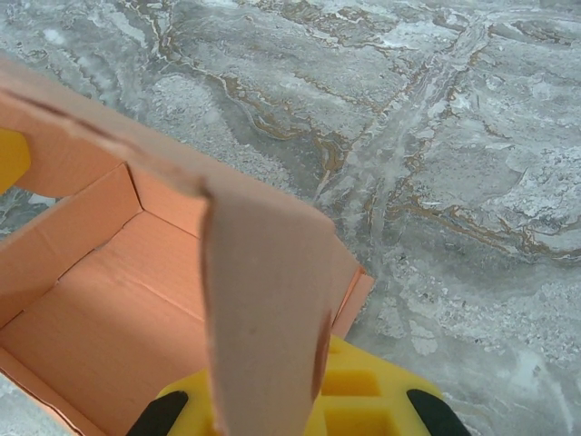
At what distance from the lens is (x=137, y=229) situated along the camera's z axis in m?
0.19

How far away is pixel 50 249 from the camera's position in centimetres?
16.7

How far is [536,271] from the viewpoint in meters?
0.18

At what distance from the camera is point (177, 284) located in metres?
0.18

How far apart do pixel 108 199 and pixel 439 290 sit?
175mm

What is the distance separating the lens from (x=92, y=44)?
0.31m

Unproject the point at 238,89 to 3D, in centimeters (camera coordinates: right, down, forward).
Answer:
(-4.0, -9.6, 26.3)

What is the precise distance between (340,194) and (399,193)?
3.5 cm

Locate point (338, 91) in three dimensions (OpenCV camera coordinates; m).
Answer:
(0.033, -0.090, 0.250)

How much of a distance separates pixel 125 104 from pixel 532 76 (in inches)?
11.48

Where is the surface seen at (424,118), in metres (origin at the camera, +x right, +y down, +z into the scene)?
(0.086, -0.065, 0.230)

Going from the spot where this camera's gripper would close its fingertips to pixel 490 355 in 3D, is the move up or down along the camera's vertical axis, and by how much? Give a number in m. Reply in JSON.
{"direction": "down", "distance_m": 0.029}

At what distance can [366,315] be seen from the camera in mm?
181

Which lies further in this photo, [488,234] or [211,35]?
[211,35]

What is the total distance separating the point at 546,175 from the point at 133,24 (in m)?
0.35

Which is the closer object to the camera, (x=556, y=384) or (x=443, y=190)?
(x=556, y=384)

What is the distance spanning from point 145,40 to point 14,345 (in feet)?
0.84

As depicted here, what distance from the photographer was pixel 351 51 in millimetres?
266

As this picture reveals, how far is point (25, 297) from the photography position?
0.543 ft

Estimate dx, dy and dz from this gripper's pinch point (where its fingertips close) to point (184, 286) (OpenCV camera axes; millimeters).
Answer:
(-54, -1, 83)

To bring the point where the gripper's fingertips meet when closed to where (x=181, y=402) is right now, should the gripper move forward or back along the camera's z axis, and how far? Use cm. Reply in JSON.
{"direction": "back", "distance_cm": 3.3}

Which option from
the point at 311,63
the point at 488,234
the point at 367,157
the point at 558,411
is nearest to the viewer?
the point at 558,411

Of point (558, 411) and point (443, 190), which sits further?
point (443, 190)

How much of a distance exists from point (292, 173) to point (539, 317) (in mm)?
152

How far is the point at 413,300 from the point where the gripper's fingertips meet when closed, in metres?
0.11

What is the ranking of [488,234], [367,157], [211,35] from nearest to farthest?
[488,234] < [367,157] < [211,35]

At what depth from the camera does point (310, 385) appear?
64 millimetres
